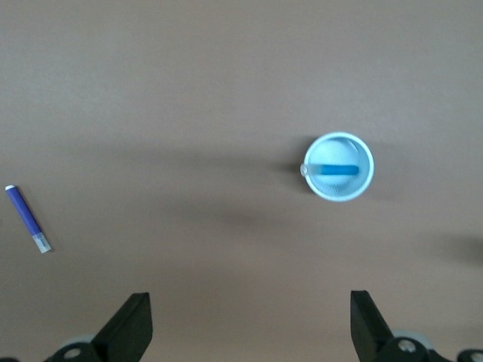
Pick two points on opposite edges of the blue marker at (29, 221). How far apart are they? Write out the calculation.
Actual size ~ 13.2 cm
Endpoints: (9, 185), (47, 251)
Size in pixels = sqrt((47 - 9)**2 + (251 - 185)**2) = 76 px
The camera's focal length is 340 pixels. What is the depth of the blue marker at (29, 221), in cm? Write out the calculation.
Distance from the camera = focal length * actual size / size in pixels = 340 * 13.2 / 76 = 59.1 cm
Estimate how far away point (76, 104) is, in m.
0.566
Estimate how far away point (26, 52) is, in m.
0.562
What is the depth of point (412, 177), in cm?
52.4
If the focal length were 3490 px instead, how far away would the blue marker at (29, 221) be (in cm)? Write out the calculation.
Distance from the camera = focal length * actual size / size in pixels = 3490 * 13.2 / 76 = 606.2 cm
